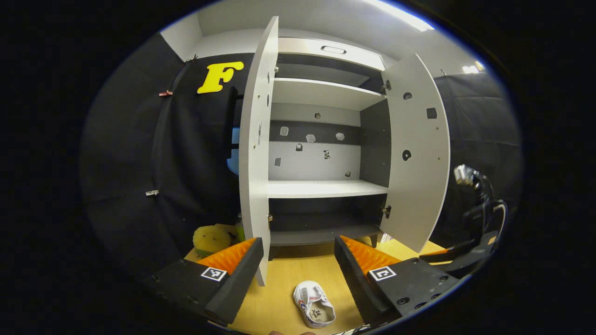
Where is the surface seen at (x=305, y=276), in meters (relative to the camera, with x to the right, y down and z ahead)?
(0.026, 0.422, 0.386)

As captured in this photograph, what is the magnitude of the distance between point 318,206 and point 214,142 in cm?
70.3

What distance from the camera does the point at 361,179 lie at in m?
0.74

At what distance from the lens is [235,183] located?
794 mm

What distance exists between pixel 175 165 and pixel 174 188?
16.5cm

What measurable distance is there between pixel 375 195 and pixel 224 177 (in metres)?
0.79

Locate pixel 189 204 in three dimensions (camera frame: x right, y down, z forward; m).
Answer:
(-0.687, 0.259, 0.736)

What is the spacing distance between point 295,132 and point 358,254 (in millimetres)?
681

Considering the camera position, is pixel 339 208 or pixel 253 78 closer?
pixel 253 78

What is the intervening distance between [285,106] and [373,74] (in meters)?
0.50

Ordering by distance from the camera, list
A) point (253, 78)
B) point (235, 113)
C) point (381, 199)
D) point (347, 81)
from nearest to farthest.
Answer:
1. point (253, 78)
2. point (381, 199)
3. point (347, 81)
4. point (235, 113)

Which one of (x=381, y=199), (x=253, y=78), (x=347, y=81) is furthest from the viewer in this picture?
(x=347, y=81)

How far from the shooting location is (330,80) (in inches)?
26.41

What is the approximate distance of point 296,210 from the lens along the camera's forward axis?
0.72m

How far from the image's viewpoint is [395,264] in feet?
0.22

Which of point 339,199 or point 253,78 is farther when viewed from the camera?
point 339,199

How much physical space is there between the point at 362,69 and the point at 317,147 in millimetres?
514

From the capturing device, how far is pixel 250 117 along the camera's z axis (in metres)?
0.19

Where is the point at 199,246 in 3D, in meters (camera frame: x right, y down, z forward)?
(-0.379, 0.342, 0.401)

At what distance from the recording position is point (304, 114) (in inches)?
28.22

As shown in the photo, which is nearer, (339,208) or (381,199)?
(381,199)

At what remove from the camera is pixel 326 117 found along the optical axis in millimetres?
731

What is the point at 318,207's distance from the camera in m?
0.73
